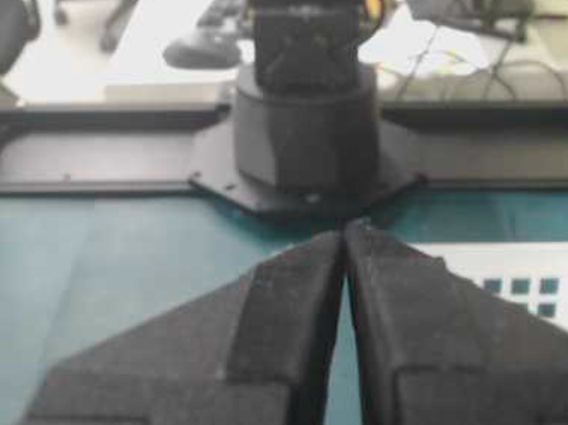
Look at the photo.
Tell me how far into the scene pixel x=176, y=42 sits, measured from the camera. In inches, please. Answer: 45.4 inches
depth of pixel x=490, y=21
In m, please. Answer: 1.265 meters
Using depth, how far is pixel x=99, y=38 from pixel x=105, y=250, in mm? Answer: 1993 millimeters
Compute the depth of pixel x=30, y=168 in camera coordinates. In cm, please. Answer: 83.1 centimeters
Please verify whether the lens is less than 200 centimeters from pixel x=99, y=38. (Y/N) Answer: N
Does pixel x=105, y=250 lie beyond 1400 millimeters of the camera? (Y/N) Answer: N
